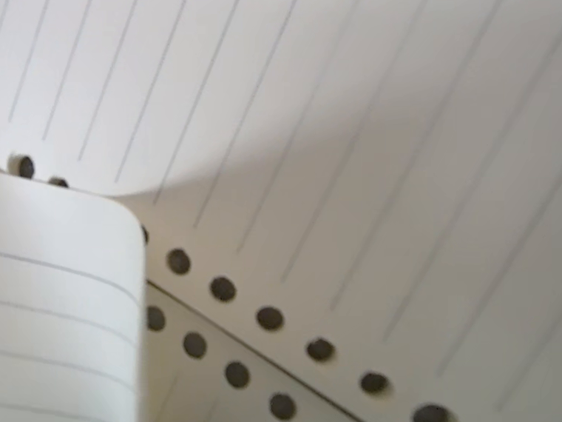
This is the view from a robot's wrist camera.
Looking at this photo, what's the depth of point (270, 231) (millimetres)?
95 millimetres
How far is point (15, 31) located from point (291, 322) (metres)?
0.079 metres
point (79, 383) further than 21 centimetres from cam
no
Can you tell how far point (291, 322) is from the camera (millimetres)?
97 millimetres
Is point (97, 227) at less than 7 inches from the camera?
yes
